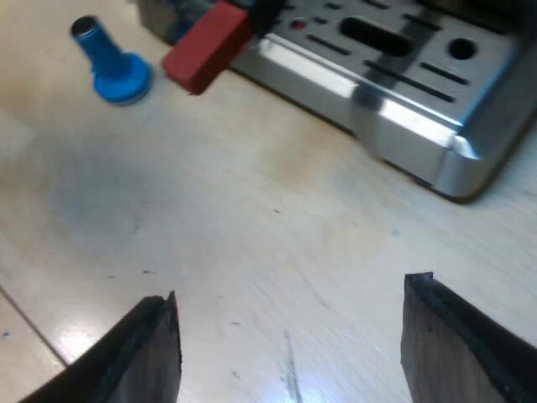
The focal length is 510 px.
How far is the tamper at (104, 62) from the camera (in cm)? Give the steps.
Actual size ≈ 7.5 cm
Edges: (70, 33), (143, 97)
Apparent size = sqrt((143 - 70)^2 + (97 - 33)^2) = 97 px
Depth = focal length * actual size / apparent size = 510 * 7.5 / 97 = 39.4 cm
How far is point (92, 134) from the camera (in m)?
0.443
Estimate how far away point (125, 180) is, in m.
0.416
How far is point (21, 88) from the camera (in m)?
0.484
